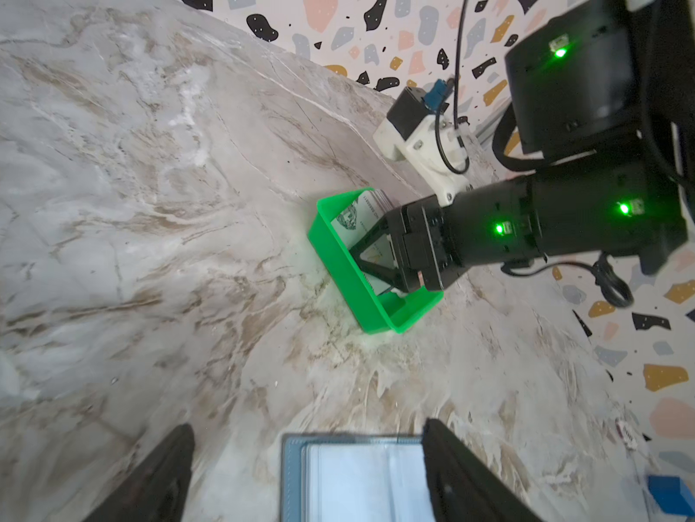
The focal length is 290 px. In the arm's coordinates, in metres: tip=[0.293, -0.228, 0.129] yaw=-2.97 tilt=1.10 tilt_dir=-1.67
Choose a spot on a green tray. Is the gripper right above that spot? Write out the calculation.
Green tray: pixel (382, 312)
Going straight down, the gripper lands at: (218, 453)
Offset right in the picture ≈ 0.112 m
Offset up in the picture ≈ 0.095 m
Picture right, in the arm's axes = (cos(yaw), sin(yaw)) = (cos(-2.97), sin(-2.97)) = (-0.985, -0.171)
Picture up, in the arm's axes = (-sin(yaw), cos(yaw)) = (0.171, -0.985)
Move = offset right × picture right + offset up × picture up = 0.112 × (-0.985, -0.171) + 0.095 × (0.171, -0.985) = (-0.094, -0.113) m
New position = tip + move = (0.293, -0.228) + (-0.094, -0.113) = (0.199, -0.341) m
Distance to move = √((-0.094)² + (-0.113)²) = 0.147 m
Lined up (within 0.02 m)? 0.147 ≥ 0.02, so no
